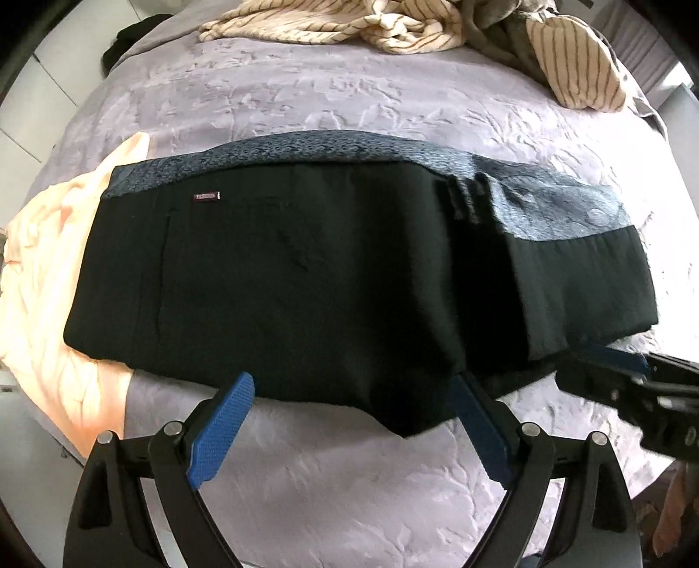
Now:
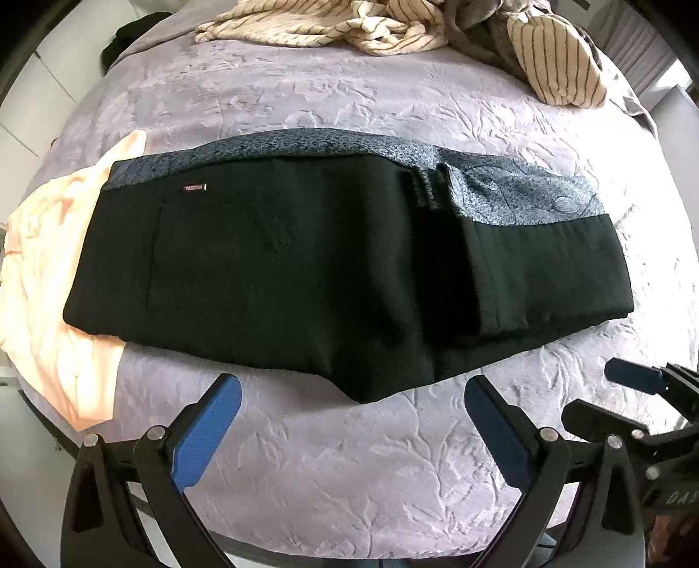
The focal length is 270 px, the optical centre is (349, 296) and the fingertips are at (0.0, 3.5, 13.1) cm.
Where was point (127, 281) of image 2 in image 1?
[133, 300]
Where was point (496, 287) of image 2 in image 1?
[539, 308]
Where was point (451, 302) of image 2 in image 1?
[495, 324]
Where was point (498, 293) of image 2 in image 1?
[541, 314]
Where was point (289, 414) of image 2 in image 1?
[321, 447]
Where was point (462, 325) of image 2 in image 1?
[508, 350]
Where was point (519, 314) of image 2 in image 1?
[559, 335]
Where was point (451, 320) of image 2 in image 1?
[495, 343]
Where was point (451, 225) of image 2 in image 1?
[494, 242]
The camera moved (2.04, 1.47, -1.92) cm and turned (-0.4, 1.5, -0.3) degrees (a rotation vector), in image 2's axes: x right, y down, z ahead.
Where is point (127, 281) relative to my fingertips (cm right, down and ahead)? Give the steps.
In image 1: (133, 300)
Lens distortion: too large to triangulate
Depth by eye ≈ 18.7 cm
Right of the camera ≈ -20.5 cm
Down from the camera ≈ -1.4 cm
Offset = (right, down, depth) − fingertips = (-20.5, -1.4, 18.7) − (0.0, 3.5, 13.1) = (-20.5, -4.9, 5.6) cm
Would closing now pinch that exact spot? no
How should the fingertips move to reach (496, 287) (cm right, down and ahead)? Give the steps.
In image 1: (539, 308)
Lens distortion: too large to triangulate
Depth by eye ≈ 17.8 cm
Right of the camera ≈ 10.9 cm
Down from the camera ≈ -0.7 cm
Offset = (right, down, depth) − fingertips = (10.9, -0.7, 17.8) − (0.0, 3.5, 13.1) = (10.9, -4.2, 4.7) cm
Would closing now pinch that exact spot? no
